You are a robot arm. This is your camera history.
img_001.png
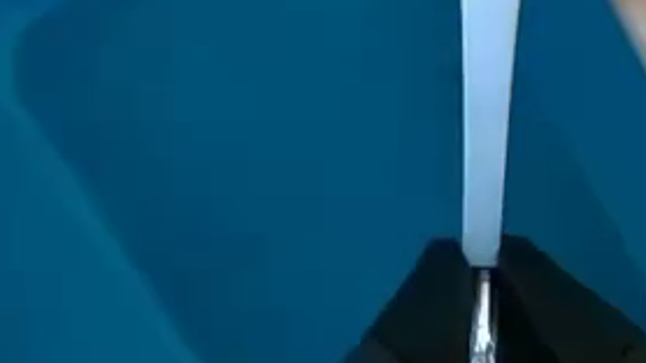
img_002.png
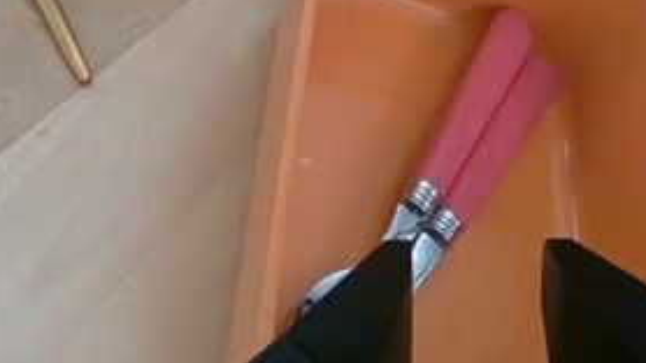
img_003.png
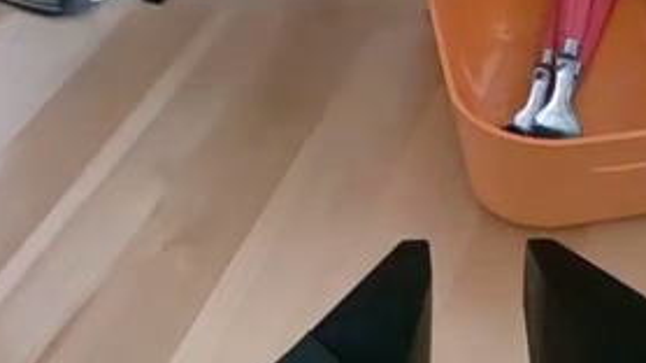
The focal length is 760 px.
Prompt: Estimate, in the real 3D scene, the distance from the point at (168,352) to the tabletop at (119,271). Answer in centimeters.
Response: roughly 4.8 cm

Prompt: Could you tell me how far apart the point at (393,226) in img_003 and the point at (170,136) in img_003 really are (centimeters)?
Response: roughly 12.5 cm

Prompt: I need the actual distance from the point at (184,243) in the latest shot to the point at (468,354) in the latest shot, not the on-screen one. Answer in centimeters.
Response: roughly 13.5 cm

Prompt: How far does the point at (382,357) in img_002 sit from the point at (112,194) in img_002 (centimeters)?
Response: roughly 16.0 cm

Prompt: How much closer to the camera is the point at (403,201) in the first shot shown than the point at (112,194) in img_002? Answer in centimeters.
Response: 3.7 cm

